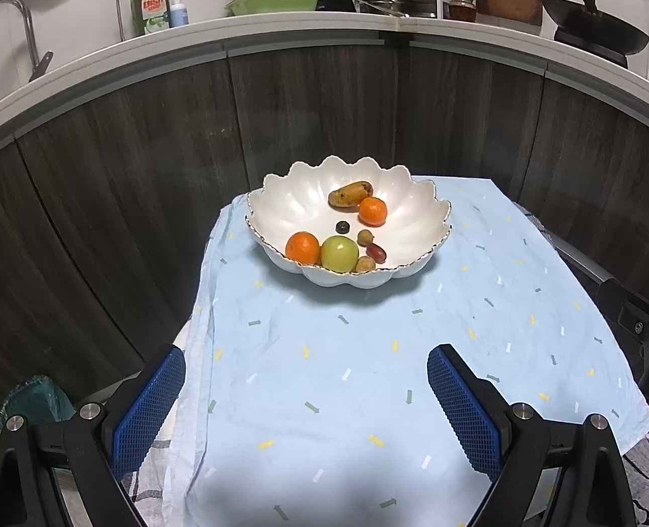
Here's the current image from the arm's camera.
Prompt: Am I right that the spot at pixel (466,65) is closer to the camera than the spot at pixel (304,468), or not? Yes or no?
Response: No

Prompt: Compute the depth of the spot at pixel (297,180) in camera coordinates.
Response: Approximately 0.495 meters

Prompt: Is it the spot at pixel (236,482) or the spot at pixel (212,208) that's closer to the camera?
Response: The spot at pixel (236,482)

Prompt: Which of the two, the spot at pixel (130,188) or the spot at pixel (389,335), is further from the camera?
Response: The spot at pixel (130,188)

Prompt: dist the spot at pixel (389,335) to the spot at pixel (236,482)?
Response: Approximately 0.219 meters

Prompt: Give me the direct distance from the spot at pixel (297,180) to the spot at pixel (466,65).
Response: Approximately 0.456 meters

